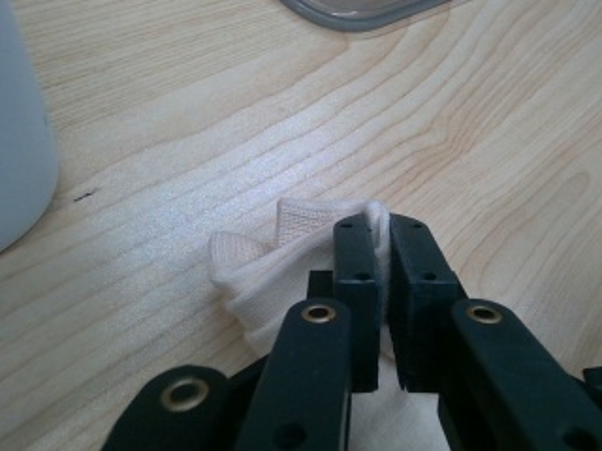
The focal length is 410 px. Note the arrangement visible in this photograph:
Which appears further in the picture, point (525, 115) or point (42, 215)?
point (525, 115)

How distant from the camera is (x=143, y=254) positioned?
0.12m

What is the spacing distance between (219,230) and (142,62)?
0.07 metres

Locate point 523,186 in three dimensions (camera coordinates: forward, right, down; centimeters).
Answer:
(17.5, 10.0, -1.7)

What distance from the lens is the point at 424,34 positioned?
208 mm

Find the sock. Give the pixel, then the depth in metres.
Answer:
[262, 273], 0.098 metres

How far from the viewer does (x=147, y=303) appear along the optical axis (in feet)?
0.38

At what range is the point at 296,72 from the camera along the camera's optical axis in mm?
172

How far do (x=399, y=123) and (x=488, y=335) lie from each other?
0.422 feet

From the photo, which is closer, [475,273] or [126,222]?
[126,222]

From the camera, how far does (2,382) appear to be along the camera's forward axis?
10.1 centimetres

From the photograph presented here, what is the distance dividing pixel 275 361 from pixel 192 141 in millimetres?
103

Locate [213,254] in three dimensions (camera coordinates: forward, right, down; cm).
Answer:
(11.6, -2.4, 0.8)

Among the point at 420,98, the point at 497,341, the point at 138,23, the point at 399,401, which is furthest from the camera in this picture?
the point at 420,98

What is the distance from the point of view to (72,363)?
0.348ft

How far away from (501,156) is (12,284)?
0.609 feet

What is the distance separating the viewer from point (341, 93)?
0.17 metres

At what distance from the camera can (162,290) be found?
119 millimetres
